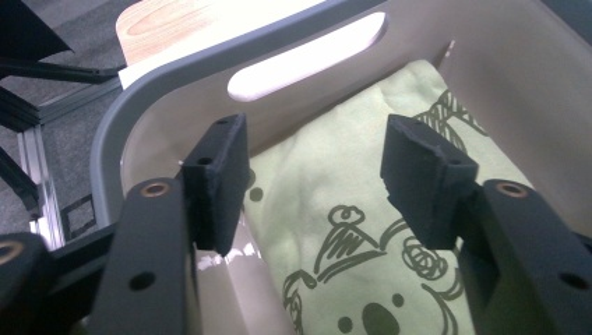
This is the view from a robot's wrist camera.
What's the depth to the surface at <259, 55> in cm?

12.9 cm

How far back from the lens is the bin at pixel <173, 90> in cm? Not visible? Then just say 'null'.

13.0 cm

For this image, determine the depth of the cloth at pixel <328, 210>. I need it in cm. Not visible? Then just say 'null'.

13.8 cm

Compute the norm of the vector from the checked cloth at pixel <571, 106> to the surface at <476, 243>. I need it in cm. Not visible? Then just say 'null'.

null

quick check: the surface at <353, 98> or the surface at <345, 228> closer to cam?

the surface at <345, 228>

